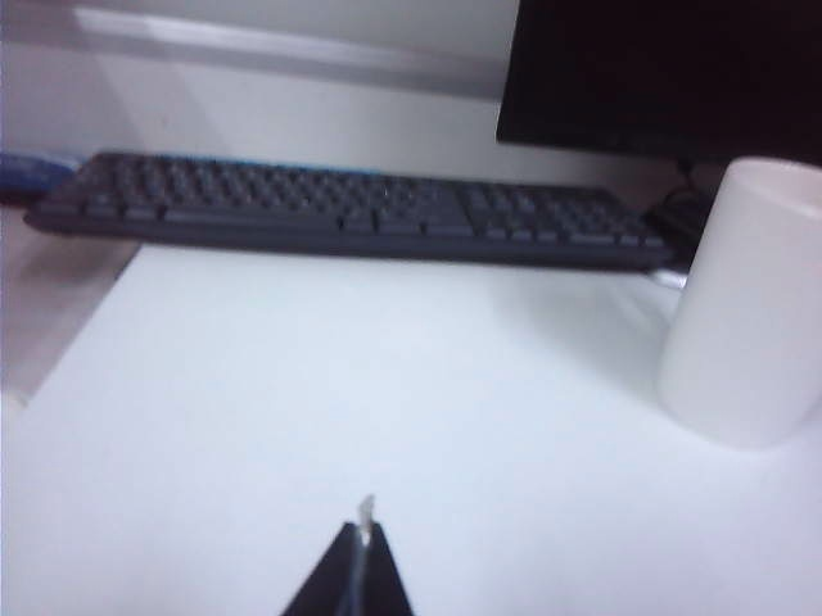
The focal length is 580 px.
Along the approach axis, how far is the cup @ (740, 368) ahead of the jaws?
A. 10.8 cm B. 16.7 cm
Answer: B
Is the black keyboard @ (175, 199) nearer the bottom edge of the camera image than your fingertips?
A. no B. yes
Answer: A
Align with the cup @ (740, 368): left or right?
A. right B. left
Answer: A
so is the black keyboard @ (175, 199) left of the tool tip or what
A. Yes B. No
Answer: A
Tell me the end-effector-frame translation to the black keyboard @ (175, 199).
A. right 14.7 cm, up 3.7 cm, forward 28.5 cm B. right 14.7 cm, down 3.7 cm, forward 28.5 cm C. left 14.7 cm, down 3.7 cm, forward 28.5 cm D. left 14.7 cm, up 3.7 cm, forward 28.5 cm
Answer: C
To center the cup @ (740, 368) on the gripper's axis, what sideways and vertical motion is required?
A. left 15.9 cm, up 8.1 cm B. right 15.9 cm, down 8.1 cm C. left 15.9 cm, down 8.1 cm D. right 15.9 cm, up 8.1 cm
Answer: B
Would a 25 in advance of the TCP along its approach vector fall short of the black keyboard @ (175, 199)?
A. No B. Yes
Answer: A
